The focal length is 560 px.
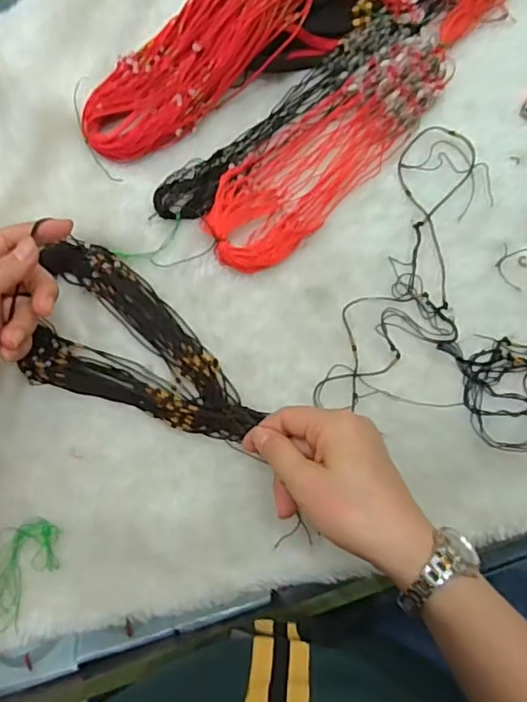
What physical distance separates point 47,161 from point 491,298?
1.185 ft

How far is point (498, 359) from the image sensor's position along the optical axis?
0.439 metres

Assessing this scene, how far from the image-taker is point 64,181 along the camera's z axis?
1.407 ft

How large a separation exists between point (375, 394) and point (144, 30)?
1.141 ft

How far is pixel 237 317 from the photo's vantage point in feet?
1.436

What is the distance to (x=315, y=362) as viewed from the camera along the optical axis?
433 millimetres

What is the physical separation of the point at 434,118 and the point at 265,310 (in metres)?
0.204

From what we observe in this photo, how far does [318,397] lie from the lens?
0.428m

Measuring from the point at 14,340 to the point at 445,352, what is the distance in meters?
0.308

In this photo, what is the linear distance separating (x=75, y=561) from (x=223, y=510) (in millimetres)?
114

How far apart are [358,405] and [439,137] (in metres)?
0.219

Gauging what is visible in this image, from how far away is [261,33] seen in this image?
0.408 m

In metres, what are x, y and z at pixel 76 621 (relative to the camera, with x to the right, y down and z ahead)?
(-0.135, 0.193, 0.408)

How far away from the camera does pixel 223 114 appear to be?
43.7 centimetres

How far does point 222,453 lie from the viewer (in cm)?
43.1

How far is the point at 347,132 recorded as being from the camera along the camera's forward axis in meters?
0.441

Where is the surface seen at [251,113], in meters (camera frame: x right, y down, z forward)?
(-0.010, -0.190, 0.440)

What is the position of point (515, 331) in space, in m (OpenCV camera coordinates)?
(0.192, -0.016, 0.444)
